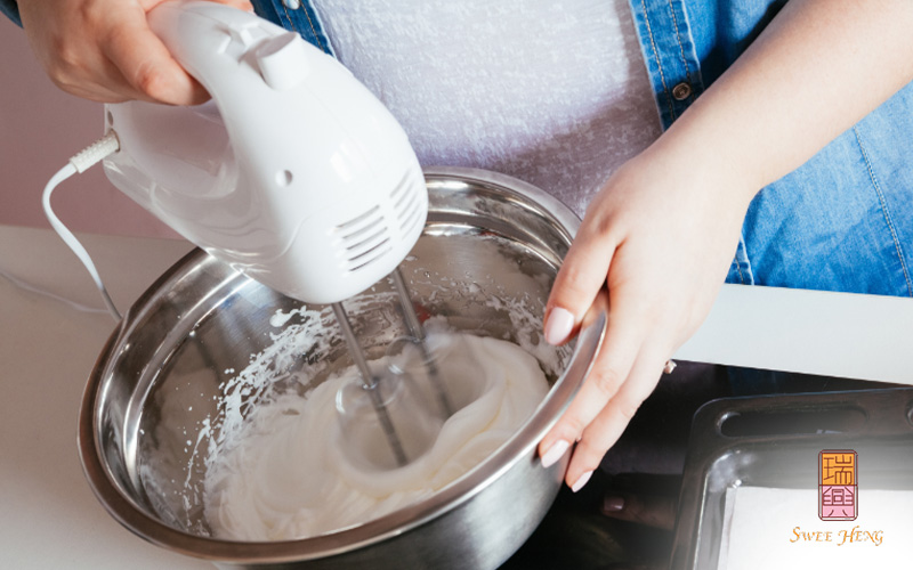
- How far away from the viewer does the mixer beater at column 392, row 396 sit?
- Approximately 694 millimeters.
